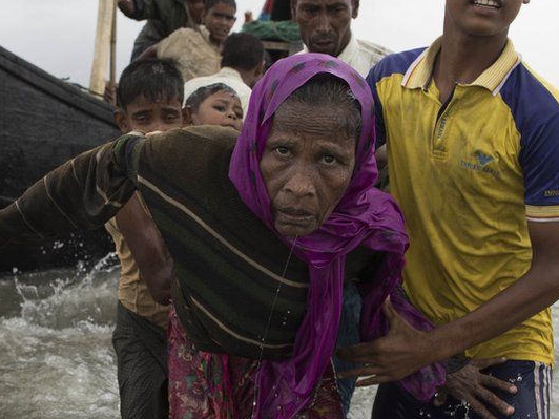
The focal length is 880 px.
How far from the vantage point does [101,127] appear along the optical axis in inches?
300

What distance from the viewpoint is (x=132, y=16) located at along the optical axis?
26.4 ft

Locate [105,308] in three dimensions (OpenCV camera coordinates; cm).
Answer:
(-130, 74, 675)

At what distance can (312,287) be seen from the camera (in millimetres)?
2184

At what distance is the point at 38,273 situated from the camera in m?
7.59

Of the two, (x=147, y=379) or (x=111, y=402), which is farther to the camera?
(x=111, y=402)

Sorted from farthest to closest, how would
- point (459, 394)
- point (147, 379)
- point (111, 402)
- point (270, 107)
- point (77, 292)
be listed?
point (77, 292) → point (111, 402) → point (147, 379) → point (459, 394) → point (270, 107)

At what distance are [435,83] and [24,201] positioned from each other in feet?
4.04

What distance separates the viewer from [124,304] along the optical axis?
11.1ft

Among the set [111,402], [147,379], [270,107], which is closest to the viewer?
[270,107]

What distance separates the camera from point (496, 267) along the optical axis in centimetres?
252

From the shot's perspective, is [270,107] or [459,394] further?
[459,394]

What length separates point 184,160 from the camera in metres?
2.24

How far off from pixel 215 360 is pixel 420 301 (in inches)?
26.3

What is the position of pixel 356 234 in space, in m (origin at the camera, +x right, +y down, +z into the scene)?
(0.19, 0.06, 2.14)

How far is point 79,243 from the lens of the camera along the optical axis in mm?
7945

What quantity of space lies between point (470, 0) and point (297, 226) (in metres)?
0.87

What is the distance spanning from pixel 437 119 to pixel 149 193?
0.83 m

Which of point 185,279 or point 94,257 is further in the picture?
point 94,257

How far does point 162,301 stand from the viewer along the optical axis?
9.48 ft

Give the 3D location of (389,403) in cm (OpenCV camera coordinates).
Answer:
(36, 64, 290)

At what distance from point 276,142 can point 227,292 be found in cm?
43

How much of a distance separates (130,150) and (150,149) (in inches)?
3.8
